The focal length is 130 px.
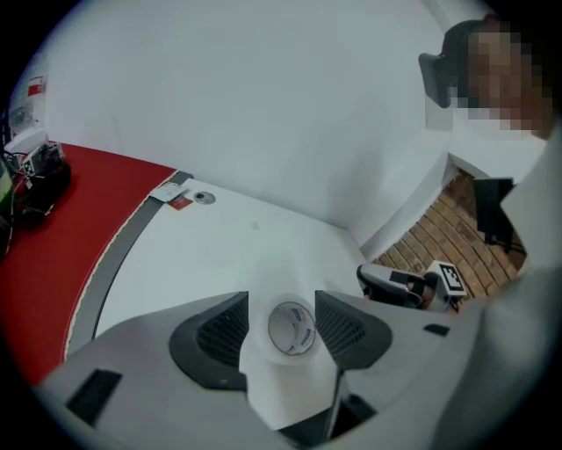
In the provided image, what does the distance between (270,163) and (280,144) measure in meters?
0.076

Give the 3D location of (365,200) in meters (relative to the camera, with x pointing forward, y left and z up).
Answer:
(0.627, -0.432, 0.130)

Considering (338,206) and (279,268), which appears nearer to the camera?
(279,268)

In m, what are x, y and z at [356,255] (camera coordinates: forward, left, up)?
(0.595, -0.355, -0.147)

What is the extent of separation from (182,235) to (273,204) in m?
0.382

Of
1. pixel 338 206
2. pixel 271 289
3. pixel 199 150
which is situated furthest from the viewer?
pixel 338 206

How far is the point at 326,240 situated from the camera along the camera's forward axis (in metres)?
0.561

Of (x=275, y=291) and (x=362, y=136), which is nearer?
(x=275, y=291)

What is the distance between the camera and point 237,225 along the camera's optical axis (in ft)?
1.279

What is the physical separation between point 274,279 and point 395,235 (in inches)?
29.50

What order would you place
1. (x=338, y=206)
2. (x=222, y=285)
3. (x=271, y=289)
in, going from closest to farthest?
(x=222, y=285), (x=271, y=289), (x=338, y=206)

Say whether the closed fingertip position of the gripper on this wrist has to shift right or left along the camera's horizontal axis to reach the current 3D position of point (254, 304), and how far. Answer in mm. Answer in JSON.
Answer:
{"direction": "left", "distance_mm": 70}

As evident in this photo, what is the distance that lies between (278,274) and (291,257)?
0.264 feet

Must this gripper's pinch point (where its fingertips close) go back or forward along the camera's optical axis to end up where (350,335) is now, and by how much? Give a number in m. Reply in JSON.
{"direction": "back", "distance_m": 0.056}

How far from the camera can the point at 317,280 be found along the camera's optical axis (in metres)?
0.375

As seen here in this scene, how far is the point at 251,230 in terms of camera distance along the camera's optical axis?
1.318ft

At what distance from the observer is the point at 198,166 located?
427 millimetres

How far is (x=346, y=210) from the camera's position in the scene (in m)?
0.654

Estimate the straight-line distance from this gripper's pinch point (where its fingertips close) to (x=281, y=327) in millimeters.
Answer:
202

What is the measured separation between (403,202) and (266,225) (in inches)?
25.41

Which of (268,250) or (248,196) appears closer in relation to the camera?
(268,250)

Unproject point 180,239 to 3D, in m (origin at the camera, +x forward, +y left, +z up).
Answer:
(0.268, 0.245, -0.033)

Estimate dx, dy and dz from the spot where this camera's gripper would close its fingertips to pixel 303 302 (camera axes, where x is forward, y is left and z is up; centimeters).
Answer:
(14.9, -3.4, -11.2)

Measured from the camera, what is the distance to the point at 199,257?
0.265 m

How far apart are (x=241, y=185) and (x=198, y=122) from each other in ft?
0.922

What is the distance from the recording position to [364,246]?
66.1 cm

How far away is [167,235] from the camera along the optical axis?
0.255m
